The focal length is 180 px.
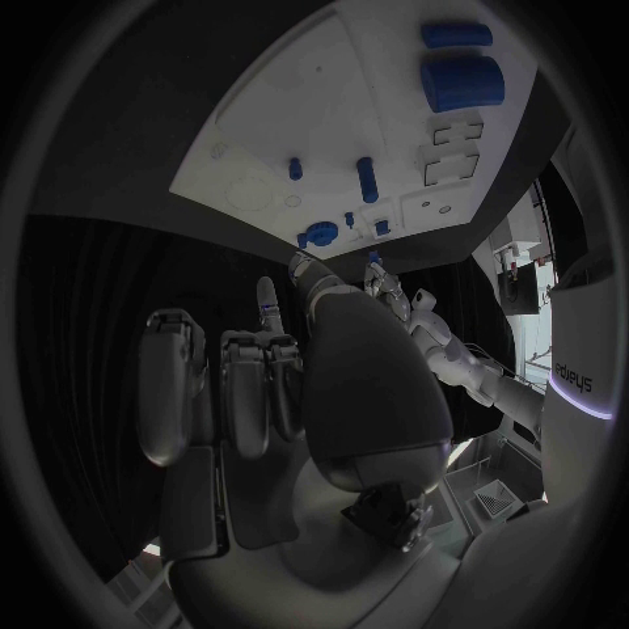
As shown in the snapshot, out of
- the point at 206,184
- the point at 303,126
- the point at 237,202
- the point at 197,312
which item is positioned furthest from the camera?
the point at 197,312

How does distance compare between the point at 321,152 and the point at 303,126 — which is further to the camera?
the point at 321,152

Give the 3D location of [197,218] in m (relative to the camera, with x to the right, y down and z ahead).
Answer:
(-0.175, -0.119, 0.224)

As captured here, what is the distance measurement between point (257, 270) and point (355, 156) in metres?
0.777

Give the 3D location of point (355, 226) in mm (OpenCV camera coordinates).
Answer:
(87, -134, 314)

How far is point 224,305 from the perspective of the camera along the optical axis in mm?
744

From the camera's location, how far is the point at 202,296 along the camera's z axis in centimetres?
69.4

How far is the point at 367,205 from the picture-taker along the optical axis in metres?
0.249

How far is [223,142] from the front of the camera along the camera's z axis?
0.123 metres

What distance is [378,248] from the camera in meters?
0.442

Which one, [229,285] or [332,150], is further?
[229,285]

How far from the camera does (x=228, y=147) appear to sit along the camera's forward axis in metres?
0.130

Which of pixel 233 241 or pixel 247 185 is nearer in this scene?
pixel 247 185

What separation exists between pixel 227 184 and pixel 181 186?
0.058m

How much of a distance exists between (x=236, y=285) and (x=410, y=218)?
750 mm

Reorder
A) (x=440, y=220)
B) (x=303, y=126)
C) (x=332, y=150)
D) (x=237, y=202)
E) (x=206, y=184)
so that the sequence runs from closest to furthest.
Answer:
(x=303, y=126), (x=332, y=150), (x=206, y=184), (x=237, y=202), (x=440, y=220)

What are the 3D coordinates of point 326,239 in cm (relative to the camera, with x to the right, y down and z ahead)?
(3.1, -11.2, 31.8)

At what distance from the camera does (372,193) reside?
0.483 ft

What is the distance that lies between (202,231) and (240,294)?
0.558 m

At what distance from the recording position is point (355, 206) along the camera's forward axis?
10.05 inches

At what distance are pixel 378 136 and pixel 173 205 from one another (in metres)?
0.258

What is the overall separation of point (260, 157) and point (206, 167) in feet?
0.213

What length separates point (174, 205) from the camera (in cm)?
18.2
